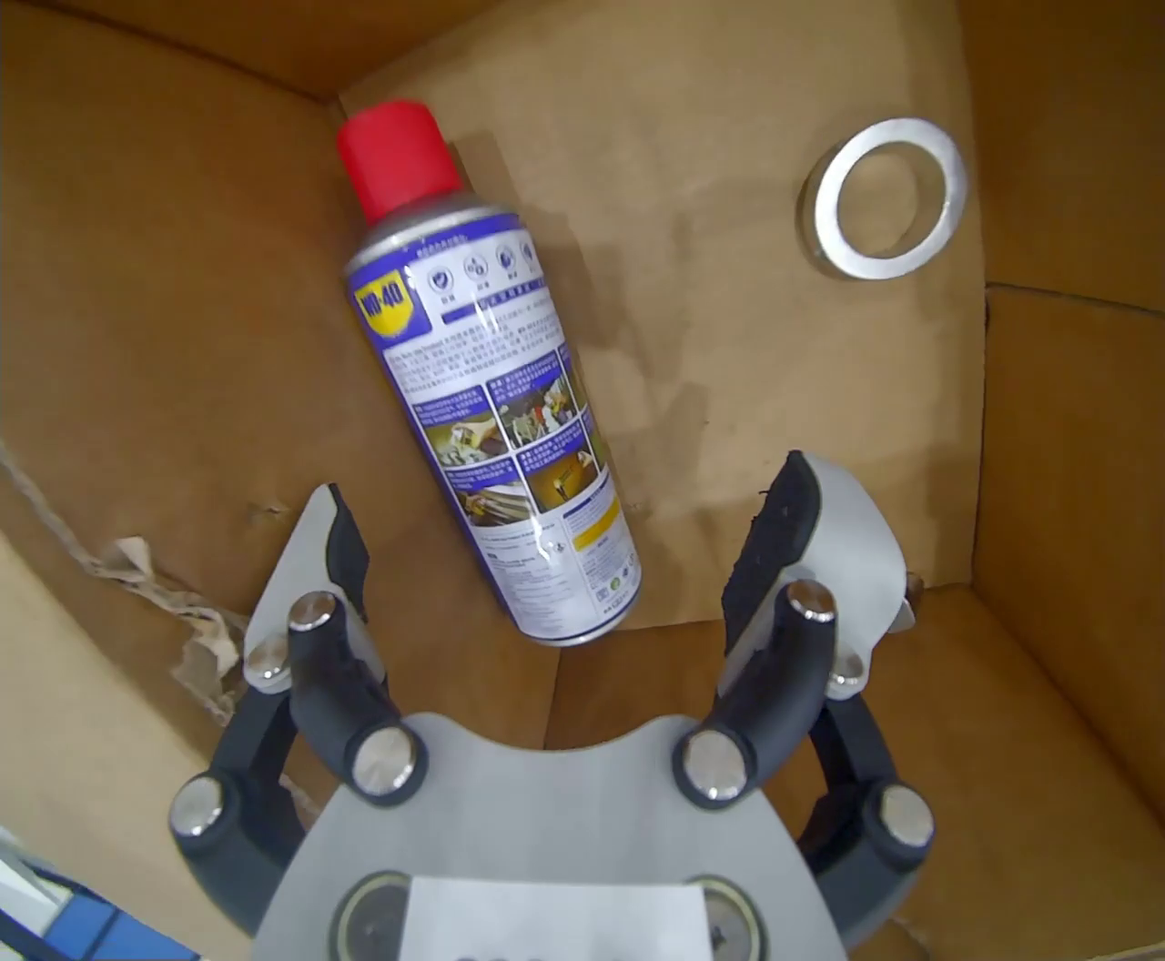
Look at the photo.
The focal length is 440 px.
Does the spray can surpass 3 cm in width? Yes
how long is the spray can actually, not in the image
(Unit: centimeters) Digits only. 19.6
How far is the spray can from me, looking through this camera (centimeters)? Digits only. 13.7
